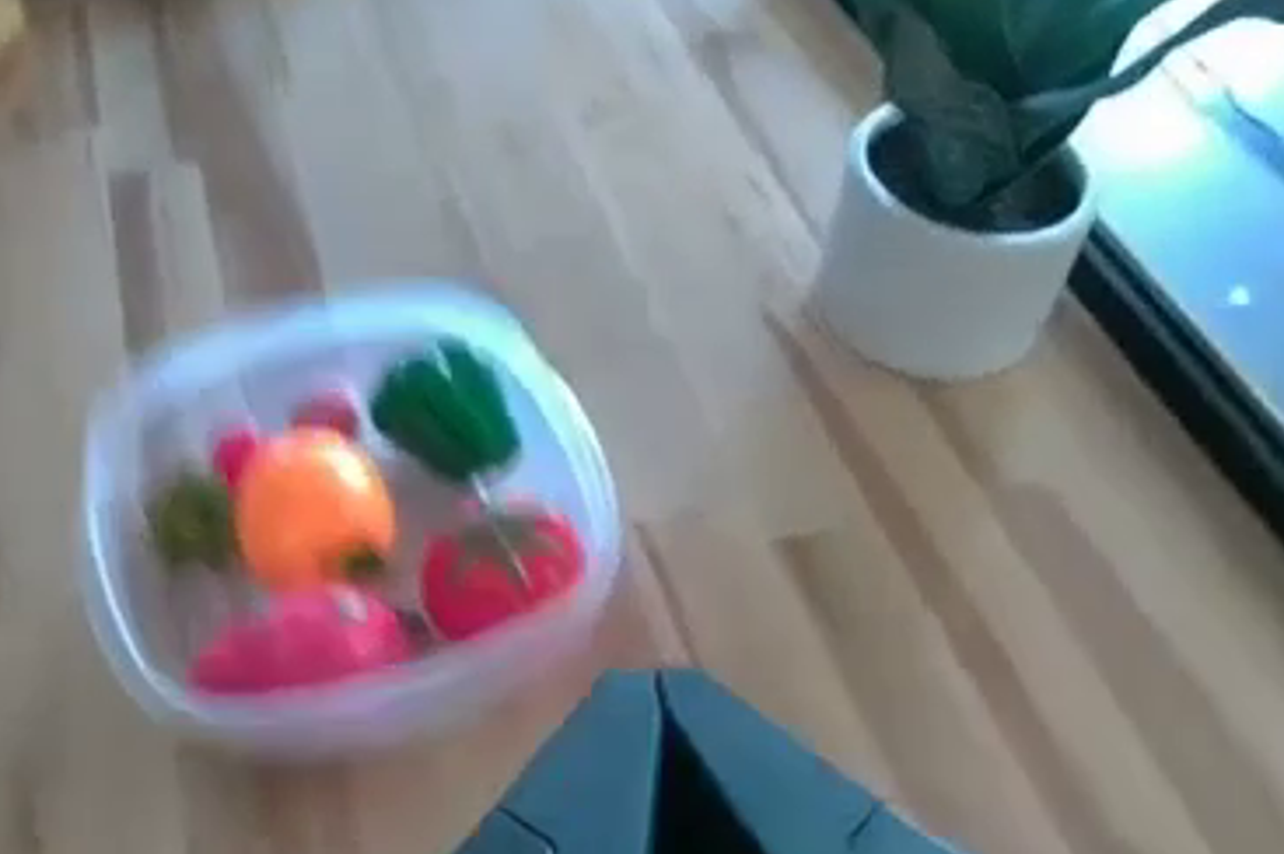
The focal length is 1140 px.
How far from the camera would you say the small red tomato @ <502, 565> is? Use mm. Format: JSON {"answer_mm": 376}
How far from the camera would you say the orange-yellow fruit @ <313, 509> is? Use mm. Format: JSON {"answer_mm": 385}
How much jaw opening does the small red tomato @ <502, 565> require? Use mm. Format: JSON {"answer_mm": 35}
